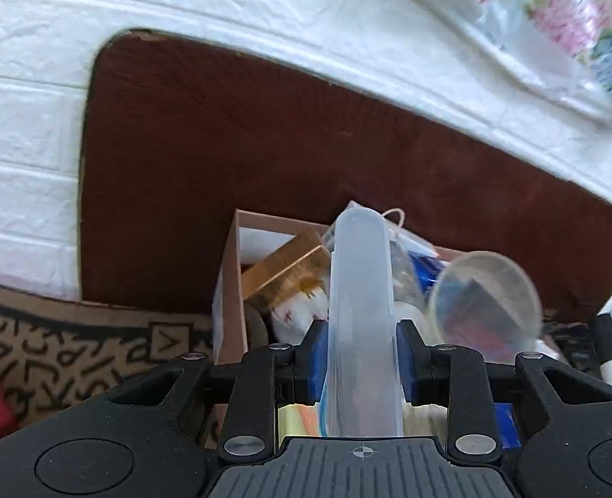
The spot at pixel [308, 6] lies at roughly 10.2 in from the camera.
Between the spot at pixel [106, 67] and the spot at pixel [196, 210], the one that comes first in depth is the spot at pixel [106, 67].
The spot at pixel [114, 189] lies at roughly 11.8 in from the camera.
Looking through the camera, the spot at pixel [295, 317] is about 11.0 in away.
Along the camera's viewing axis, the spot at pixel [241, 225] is 13.1 in out.
